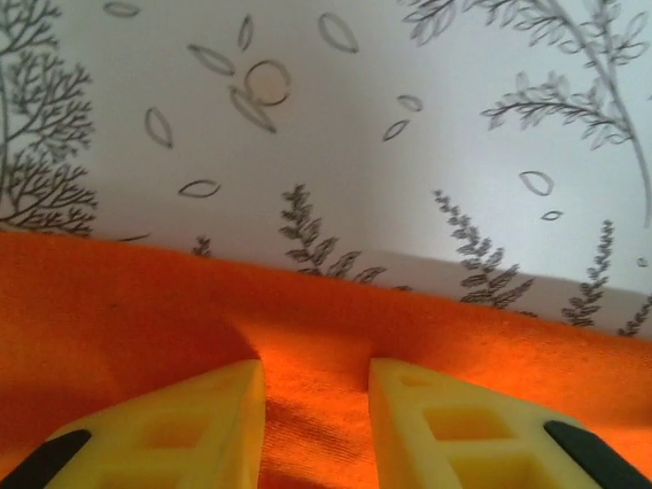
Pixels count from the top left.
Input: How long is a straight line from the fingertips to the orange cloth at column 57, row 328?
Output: 5.0 centimetres
